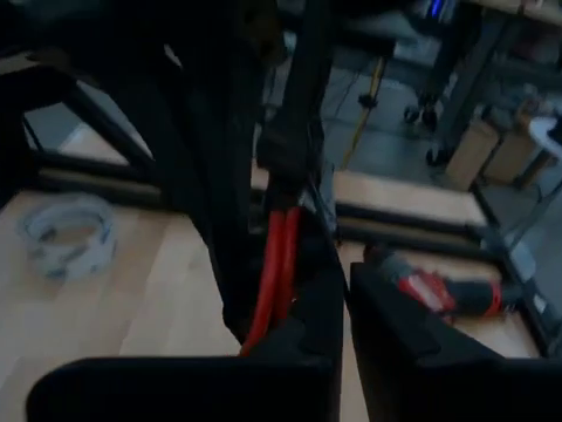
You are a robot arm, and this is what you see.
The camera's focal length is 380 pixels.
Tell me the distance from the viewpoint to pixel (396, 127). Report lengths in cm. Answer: 267.8 cm
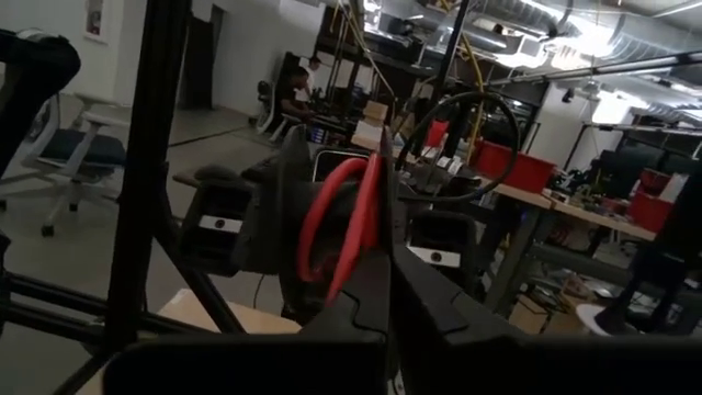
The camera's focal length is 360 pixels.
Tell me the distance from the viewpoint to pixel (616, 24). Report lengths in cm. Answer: 361.0 cm
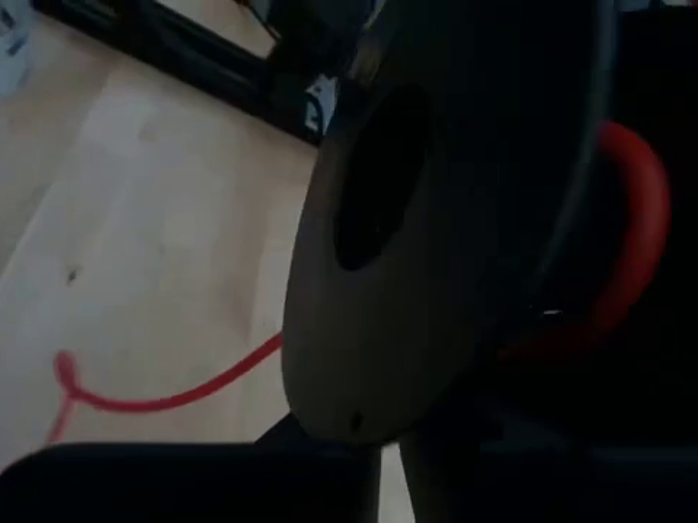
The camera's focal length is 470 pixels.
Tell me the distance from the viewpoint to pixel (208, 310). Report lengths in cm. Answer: 36.3 cm
